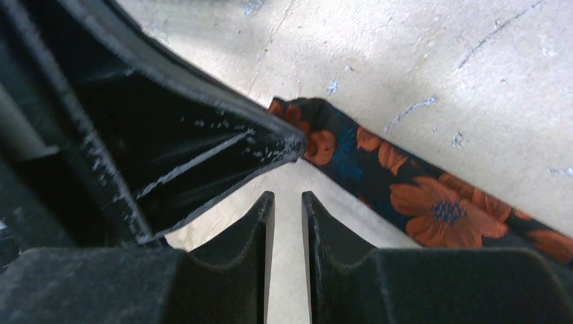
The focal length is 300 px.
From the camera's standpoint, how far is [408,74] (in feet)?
0.465

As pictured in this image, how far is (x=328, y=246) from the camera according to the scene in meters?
0.078

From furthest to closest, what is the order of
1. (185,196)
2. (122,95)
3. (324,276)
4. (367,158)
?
(367,158)
(185,196)
(122,95)
(324,276)

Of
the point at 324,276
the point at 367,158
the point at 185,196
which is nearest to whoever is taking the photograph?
the point at 324,276

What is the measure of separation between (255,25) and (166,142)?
0.424 feet

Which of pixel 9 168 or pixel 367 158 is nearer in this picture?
pixel 9 168

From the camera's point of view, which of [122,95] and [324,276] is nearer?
[324,276]

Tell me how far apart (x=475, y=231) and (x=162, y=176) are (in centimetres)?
12.4

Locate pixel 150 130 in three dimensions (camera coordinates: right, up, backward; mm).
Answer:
(-47, 11, -103)

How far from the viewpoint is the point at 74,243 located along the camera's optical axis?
0.089 m

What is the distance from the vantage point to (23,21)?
2.49 inches

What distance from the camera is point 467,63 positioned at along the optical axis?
12.5 cm

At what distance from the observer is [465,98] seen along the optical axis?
127mm

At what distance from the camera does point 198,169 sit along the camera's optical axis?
0.395 feet

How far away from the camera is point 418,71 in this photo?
139 mm

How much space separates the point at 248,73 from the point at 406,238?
0.488 ft

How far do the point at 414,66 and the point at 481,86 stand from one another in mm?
30

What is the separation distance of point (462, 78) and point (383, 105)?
3.7 centimetres

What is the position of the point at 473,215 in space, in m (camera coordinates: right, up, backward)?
(0.077, -0.022, -0.121)

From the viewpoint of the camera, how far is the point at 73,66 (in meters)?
0.076

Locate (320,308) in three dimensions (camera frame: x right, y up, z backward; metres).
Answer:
(0.009, -0.038, -0.076)

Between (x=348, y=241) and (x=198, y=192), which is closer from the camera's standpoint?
(x=348, y=241)
